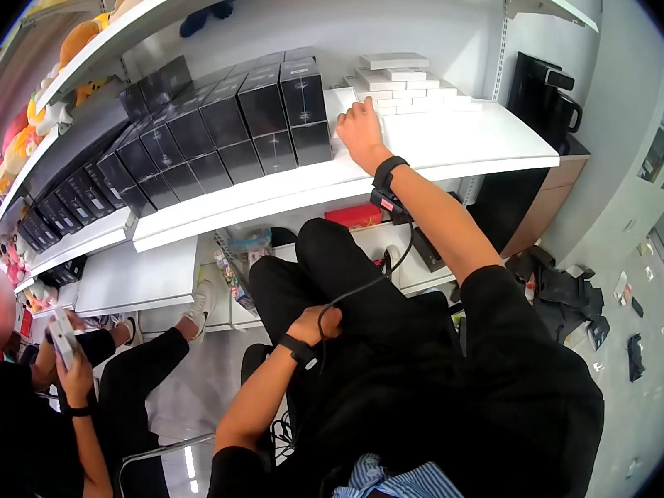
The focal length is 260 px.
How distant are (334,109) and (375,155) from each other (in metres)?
0.205

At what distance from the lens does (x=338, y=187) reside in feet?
1.661

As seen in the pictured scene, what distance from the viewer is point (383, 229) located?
118.0 centimetres

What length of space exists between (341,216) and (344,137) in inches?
30.38

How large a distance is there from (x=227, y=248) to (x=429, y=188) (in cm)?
100.8

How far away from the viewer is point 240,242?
1.130 m

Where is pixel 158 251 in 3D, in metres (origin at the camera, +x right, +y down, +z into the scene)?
(-0.644, 0.012, 0.786)

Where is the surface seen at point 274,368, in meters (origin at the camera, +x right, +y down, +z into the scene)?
(-0.095, 0.197, 0.381)

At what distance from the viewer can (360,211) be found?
3.953ft

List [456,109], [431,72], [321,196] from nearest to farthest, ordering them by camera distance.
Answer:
[321,196] → [456,109] → [431,72]

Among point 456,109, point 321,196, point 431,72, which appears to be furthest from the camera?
point 431,72

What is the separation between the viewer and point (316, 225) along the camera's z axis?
60.8cm

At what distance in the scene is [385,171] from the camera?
0.373 m

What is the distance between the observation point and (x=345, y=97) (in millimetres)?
524

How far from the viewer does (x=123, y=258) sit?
0.780m

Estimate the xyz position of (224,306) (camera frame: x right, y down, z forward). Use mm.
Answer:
(-477, 257, 1040)

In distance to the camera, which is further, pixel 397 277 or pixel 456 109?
pixel 397 277

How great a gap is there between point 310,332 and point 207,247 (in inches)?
28.95

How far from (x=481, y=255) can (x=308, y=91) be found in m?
0.384

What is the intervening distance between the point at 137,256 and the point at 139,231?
1.358ft

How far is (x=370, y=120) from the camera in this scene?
408mm
